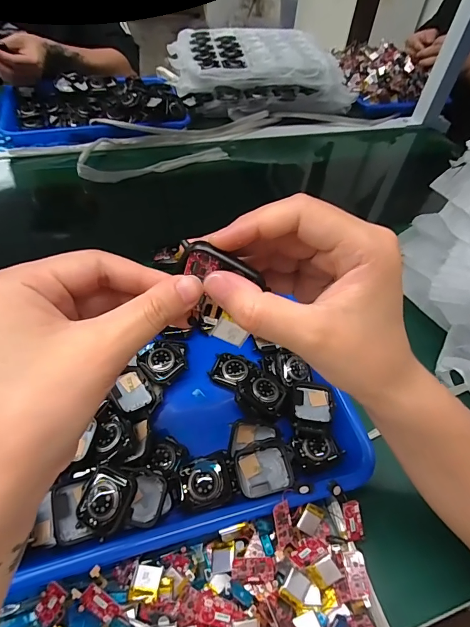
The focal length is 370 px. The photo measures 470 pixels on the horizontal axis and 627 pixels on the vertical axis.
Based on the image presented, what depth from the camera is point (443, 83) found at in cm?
74.4

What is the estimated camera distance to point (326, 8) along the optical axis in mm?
1479

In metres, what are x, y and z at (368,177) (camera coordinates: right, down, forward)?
(0.554, -0.562, 1.553)

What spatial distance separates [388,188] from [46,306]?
0.948 meters

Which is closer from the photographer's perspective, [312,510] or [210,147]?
[312,510]

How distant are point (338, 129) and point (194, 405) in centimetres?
66.2

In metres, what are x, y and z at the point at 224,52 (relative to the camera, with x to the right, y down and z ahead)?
(-0.021, -0.528, 0.758)

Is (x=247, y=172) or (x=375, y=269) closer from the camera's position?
(x=375, y=269)

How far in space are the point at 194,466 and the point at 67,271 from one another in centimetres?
20.1

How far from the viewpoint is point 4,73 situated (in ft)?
2.220

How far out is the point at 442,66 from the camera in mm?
731

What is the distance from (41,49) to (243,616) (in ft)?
2.973

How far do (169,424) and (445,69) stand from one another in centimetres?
84.2

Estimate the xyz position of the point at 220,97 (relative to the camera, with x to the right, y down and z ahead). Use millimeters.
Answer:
(-27, -419, 728)

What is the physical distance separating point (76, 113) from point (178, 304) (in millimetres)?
689

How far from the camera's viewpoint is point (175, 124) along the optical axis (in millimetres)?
676

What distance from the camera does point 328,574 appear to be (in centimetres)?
26.5

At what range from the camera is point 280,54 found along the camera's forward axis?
0.744m

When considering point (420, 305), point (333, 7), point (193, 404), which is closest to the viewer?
point (193, 404)

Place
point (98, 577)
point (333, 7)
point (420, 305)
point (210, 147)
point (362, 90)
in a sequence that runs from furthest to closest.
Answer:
1. point (333, 7)
2. point (362, 90)
3. point (210, 147)
4. point (420, 305)
5. point (98, 577)

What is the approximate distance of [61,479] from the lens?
0.910 feet

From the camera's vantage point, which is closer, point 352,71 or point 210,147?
point 210,147

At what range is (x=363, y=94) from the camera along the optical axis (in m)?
0.796
